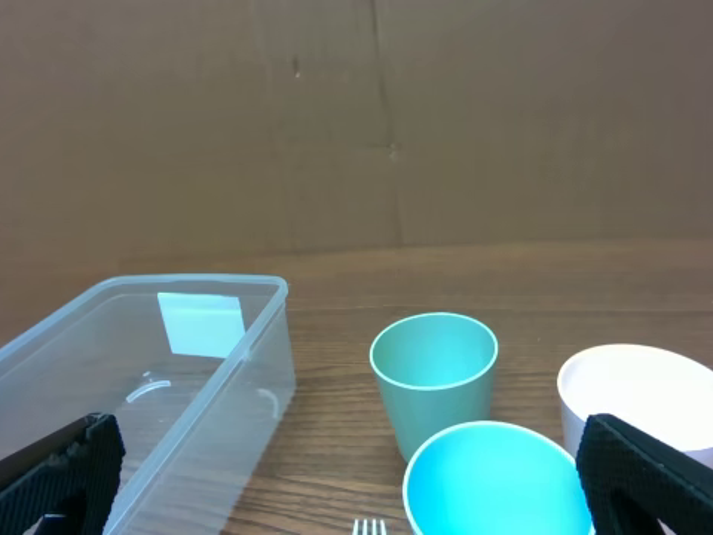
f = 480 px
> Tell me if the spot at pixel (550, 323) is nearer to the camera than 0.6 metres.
yep
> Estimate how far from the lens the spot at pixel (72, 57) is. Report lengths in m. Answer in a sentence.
Measured from the camera, the spot at pixel (72, 57) is 0.608 metres away.
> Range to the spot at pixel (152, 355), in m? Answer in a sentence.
The depth of the spot at pixel (152, 355) is 0.436 metres.
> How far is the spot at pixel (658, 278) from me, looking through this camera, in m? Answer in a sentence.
The camera is separated from the spot at pixel (658, 278) by 0.489 metres.
